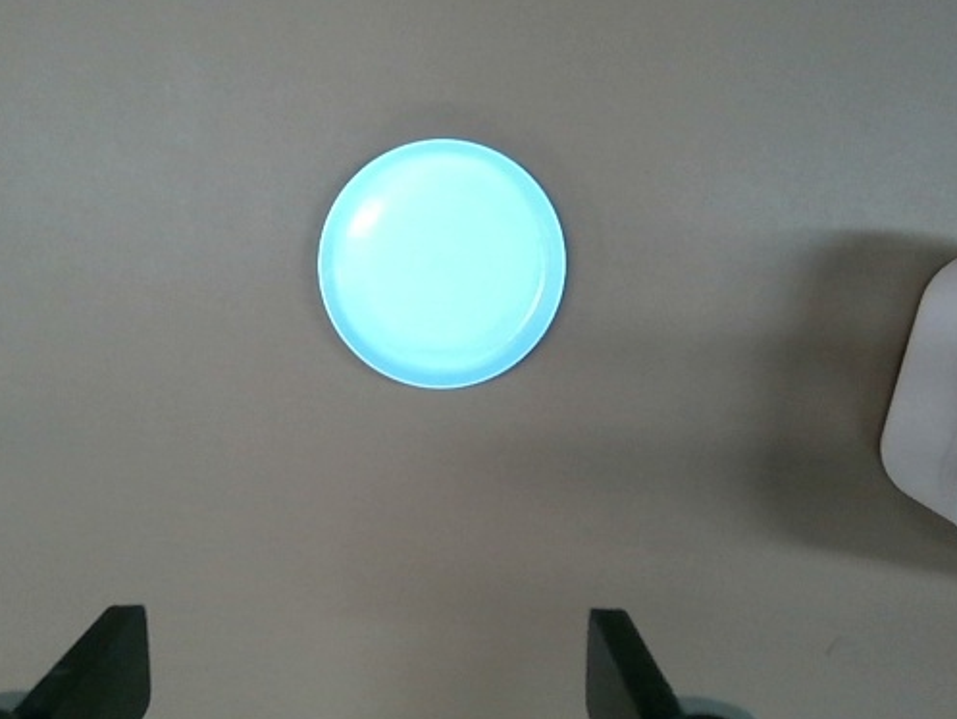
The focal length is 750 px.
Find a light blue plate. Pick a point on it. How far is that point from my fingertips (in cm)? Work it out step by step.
Where the fingertips would meet: at (367, 651), depth ≈ 16.4 cm
Light blue plate: at (439, 249), depth ≈ 57.4 cm
Ahead = object depth - fingertip depth = 57.4 - 16.4 = 41.0 cm
Right of the fingertips ≈ 3.0 cm
Down from the fingertips ≈ -15.4 cm
Distance = √(ahead² + right² + down²) = √(41.0² + 3.0² + (-15.4)²) = 43.9 cm
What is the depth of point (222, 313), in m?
0.591
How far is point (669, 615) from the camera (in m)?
0.618
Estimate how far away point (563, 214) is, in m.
0.573
